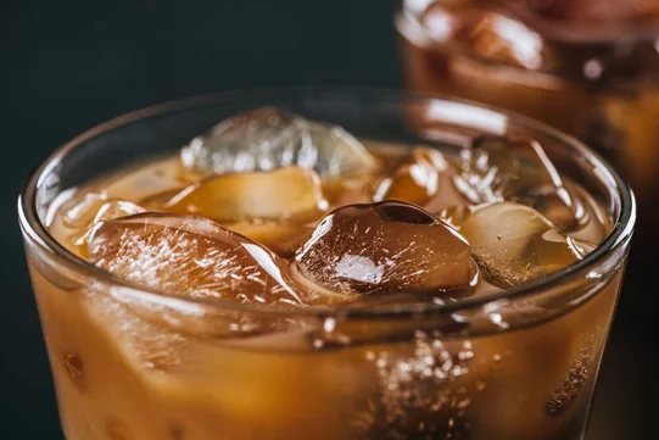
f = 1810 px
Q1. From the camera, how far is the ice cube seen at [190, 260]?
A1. 24.3 centimetres.

